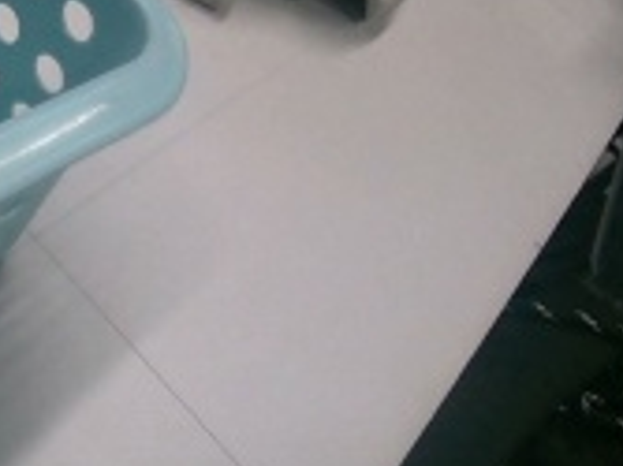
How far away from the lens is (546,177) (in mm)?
332

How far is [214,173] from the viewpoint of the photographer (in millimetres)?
241

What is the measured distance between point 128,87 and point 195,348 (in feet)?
0.318

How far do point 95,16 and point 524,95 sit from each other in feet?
0.808

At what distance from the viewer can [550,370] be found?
0.319 meters

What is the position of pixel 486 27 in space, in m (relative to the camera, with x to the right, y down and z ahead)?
(0.074, -0.090, 0.369)

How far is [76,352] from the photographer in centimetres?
18.8

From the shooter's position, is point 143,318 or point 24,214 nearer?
point 24,214

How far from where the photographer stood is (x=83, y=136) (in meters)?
0.116

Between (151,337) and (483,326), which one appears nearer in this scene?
(151,337)

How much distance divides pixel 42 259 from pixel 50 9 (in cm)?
7.0

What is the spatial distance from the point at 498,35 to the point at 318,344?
0.655 feet

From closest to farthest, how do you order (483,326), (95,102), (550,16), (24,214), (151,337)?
1. (95,102)
2. (24,214)
3. (151,337)
4. (483,326)
5. (550,16)

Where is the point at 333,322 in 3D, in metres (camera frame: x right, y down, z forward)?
(0.005, 0.025, 0.237)

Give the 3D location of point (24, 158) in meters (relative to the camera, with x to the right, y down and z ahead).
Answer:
(-0.040, -0.010, 0.109)

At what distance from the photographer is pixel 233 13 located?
28.3cm

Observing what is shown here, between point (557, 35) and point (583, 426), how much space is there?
18.0 centimetres

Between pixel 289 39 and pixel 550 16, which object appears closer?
pixel 289 39

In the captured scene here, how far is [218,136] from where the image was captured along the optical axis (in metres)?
0.249

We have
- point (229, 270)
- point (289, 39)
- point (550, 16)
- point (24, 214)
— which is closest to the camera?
point (24, 214)

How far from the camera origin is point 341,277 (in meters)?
0.247

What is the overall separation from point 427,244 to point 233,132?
0.242 ft

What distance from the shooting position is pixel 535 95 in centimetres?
36.0
